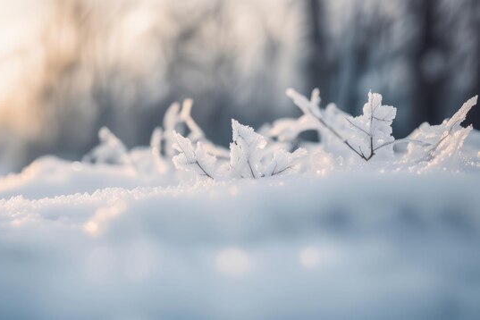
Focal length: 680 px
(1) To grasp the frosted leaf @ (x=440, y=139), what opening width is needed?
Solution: Approx. 2.6 centimeters
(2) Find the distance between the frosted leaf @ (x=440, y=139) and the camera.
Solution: Approx. 38.6 centimeters
